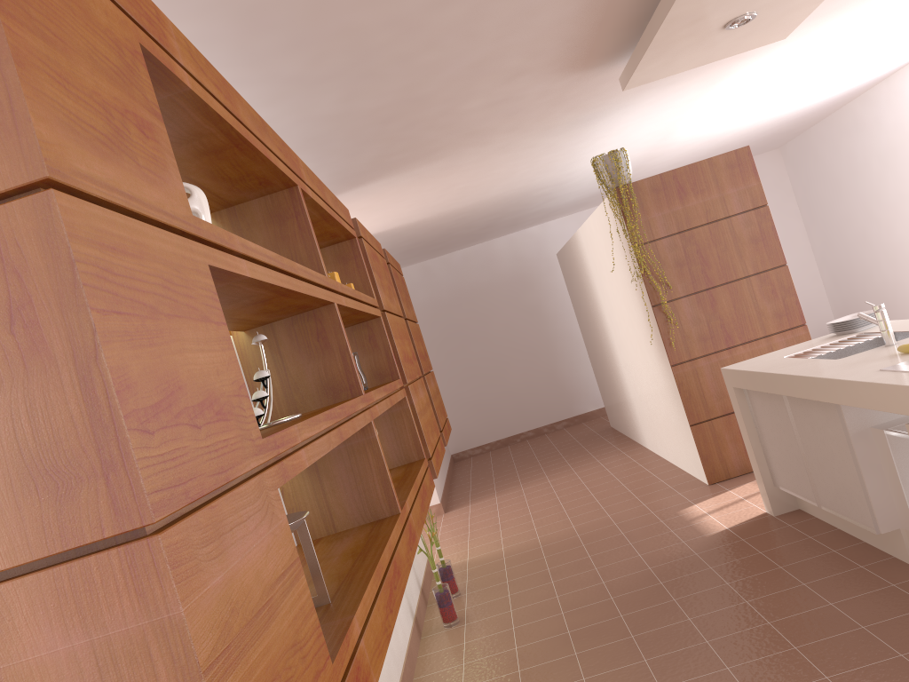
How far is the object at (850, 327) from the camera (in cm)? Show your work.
Edges: (830, 332), (871, 323)
Physical span ≈ 20.9 cm
Apparent span = √((871 − 830)² + (332 − 323)²) = 42 px
Focal length ≈ 790 px
Depth = focal length × physical span / apparent span = 790 × 20.9 / 42 = 393.1 cm
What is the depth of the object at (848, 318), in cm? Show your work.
Edges: (826, 323), (874, 320)
Physical span ≈ 24.3 cm
Apparent span = √((874 − 826)² + (323 − 320)²) = 48 px
Depth = focal length × physical span / apparent span = 790 × 24.3 / 48 = 399.9 cm
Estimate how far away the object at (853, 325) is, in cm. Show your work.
Edges: (829, 330), (873, 323)
Physical span ≈ 22.3 cm
Apparent span = √((873 − 829)² + (330 − 323)²) = 45 px
Depth = focal length × physical span / apparent span = 790 × 22.3 / 45 = 391.5 cm
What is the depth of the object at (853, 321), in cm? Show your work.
Edges: (826, 324), (873, 323)
Physical span ≈ 23.6 cm
Apparent span = √((873 − 826)² + (324 − 323)²) = 47 px
Depth = focal length × physical span / apparent span = 790 × 23.6 / 47 = 396.7 cm
